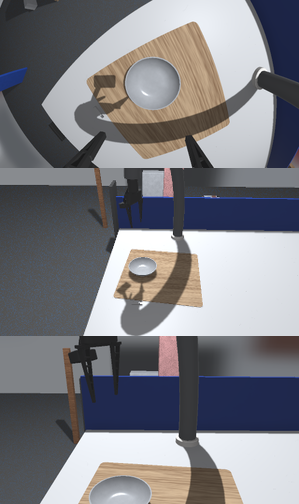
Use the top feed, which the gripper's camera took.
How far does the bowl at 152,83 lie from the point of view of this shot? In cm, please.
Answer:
35.3 centimetres.
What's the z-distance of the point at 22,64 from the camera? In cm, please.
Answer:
131.3 centimetres.
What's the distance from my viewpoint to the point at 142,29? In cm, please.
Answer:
31.5 centimetres.
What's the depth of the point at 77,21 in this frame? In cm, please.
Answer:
110.4 centimetres.
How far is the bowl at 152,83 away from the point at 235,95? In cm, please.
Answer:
31.2 centimetres.
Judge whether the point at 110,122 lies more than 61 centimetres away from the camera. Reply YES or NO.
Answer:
NO.
